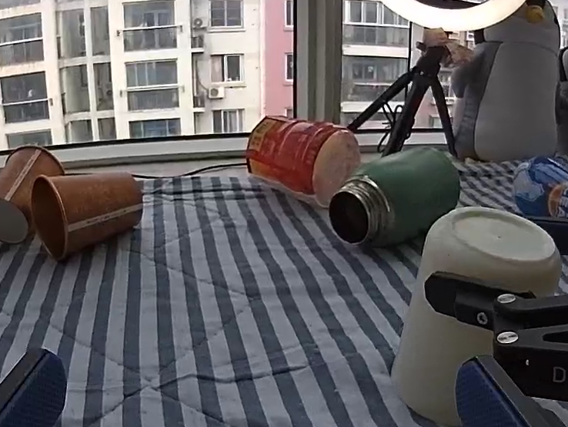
What's the distance from my viewpoint to the green flask? No need to be exact.
Approximately 38 centimetres
Test: the green flask width greater than 4 centimetres?
Yep
